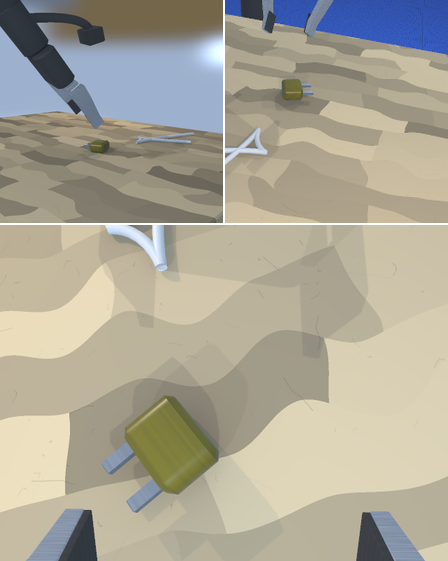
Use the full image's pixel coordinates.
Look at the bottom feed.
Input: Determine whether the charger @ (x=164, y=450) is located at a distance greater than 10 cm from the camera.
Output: yes
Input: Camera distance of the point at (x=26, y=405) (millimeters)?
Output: 241 mm
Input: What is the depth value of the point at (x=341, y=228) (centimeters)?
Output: 23.7 cm
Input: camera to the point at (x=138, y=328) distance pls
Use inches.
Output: 9.6 in
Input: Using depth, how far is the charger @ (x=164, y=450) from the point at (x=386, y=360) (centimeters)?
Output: 10.9 cm
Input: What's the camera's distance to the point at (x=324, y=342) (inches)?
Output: 8.6 in
